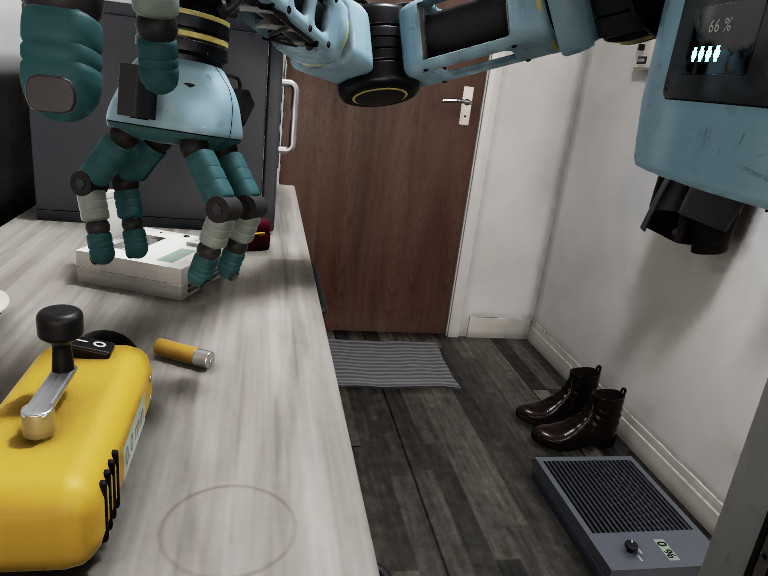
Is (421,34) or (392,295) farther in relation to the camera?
(392,295)

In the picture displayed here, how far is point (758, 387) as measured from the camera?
5.127 feet

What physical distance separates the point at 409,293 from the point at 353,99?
204.0 cm

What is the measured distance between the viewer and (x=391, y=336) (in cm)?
272.4

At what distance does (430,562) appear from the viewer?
1471 millimetres

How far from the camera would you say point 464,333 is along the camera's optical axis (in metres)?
2.814

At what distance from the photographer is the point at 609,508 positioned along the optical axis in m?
1.631

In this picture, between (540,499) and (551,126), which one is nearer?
(540,499)

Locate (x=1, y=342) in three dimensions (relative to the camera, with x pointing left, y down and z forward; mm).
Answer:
(302, 43, 485)

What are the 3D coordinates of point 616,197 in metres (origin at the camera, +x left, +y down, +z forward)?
(-0.842, -0.328, 2.226)

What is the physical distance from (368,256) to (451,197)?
429 millimetres

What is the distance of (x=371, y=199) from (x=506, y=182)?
581 mm

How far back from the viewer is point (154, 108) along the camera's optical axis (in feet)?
1.274

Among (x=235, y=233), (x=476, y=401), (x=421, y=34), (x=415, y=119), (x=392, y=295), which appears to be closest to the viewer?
(x=235, y=233)

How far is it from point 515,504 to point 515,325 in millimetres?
1224

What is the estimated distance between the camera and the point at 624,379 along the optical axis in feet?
6.977

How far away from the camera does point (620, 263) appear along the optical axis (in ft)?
7.160

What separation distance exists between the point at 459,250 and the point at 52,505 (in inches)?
97.05

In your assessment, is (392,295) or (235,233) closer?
(235,233)

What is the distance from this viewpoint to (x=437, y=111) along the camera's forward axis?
8.042 feet

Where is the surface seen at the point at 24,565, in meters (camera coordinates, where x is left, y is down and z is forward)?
(0.158, 0.122, 0.270)

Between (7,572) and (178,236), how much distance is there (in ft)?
1.518

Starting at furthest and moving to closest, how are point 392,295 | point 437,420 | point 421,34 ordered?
1. point 392,295
2. point 437,420
3. point 421,34
